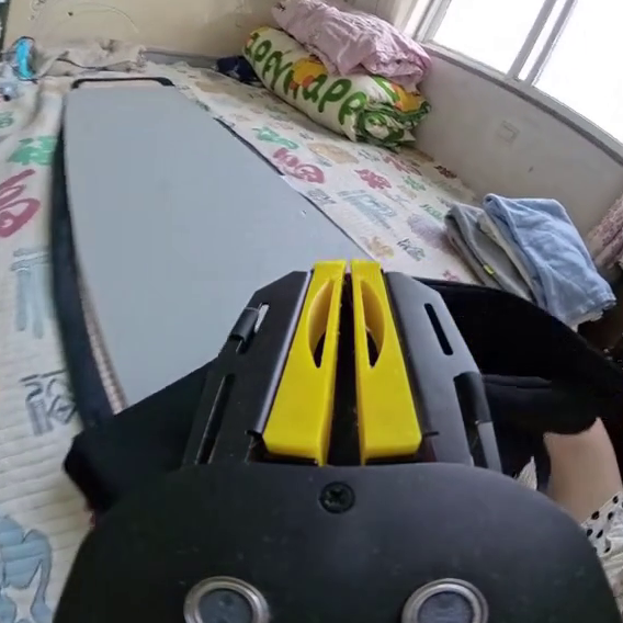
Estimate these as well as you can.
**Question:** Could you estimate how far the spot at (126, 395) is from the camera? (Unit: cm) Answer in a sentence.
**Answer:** The spot at (126, 395) sits 27.1 centimeters from the camera.

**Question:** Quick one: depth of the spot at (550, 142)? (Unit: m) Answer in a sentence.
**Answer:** Measured from the camera, the spot at (550, 142) is 0.906 meters away.

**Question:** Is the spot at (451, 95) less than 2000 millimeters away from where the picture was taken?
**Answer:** yes

